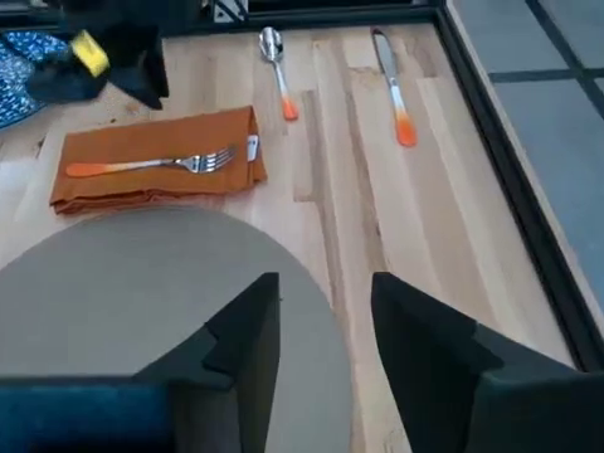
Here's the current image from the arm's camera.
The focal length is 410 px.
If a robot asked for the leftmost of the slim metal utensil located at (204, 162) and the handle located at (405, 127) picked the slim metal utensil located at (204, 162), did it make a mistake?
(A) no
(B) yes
A
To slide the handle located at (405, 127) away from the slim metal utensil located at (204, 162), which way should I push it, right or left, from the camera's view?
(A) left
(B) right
B
